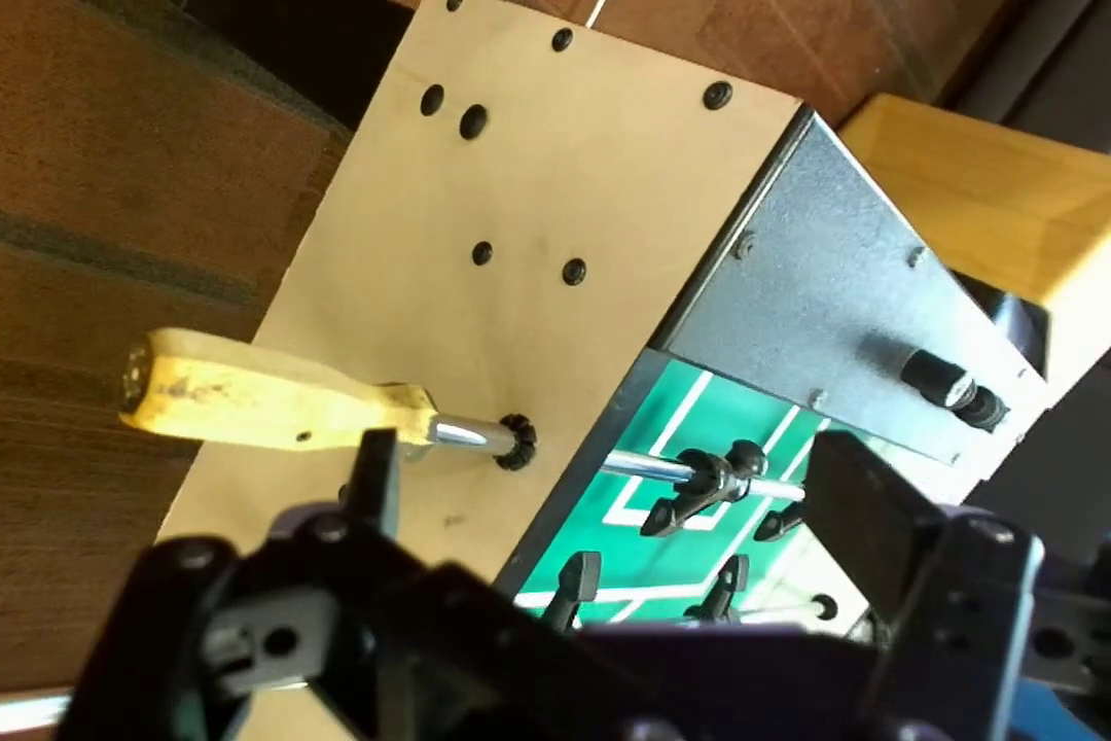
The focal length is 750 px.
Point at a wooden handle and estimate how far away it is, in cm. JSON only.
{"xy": [217, 389], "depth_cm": 25.5}
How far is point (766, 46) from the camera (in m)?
1.762
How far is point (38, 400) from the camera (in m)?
1.177
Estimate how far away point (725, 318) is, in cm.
36.4
